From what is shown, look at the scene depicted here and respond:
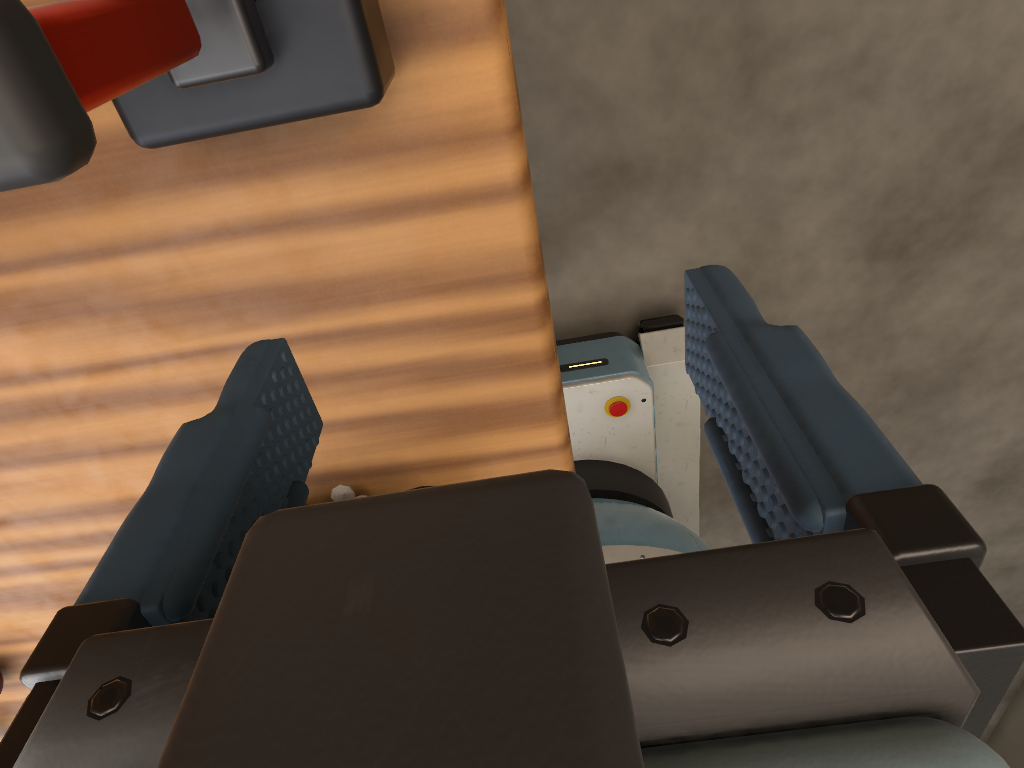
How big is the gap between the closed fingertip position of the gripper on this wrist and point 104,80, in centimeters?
12.3

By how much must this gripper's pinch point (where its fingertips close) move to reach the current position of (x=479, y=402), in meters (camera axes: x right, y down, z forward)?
(-0.018, 0.021, 0.304)

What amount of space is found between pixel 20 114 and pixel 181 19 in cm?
11.7

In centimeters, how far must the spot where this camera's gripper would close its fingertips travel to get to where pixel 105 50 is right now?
12.9

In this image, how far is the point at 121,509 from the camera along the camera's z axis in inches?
20.12

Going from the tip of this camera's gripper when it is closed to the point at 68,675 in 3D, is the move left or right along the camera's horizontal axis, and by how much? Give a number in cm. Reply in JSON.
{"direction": "left", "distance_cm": 4.6}

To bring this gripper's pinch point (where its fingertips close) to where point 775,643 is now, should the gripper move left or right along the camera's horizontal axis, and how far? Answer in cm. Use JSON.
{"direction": "right", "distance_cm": 3.1}

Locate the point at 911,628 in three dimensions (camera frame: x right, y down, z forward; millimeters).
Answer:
(39, 24, 61)

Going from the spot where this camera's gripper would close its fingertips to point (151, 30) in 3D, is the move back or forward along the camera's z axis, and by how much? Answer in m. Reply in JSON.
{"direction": "forward", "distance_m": 0.033}

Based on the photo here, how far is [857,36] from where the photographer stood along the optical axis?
99.9 cm

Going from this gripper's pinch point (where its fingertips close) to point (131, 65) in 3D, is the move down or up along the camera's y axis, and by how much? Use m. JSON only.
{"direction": "up", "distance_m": 0.081}

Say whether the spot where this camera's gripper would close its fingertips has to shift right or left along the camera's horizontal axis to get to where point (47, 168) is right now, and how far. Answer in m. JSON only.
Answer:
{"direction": "left", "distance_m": 0.086}

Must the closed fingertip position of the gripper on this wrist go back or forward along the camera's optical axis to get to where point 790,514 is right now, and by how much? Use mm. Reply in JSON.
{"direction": "back", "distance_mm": 57}

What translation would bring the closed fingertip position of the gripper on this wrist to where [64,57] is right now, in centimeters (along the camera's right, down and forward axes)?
(-10.1, -6.9, -0.7)

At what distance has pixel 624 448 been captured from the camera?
3.990 ft

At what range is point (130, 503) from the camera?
1.665ft

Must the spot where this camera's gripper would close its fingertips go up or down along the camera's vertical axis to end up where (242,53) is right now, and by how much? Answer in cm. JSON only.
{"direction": "up", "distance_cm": 12.2}

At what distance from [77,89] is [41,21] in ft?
0.048

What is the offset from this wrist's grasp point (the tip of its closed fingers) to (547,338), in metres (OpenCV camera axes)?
(0.029, -0.023, 0.276)
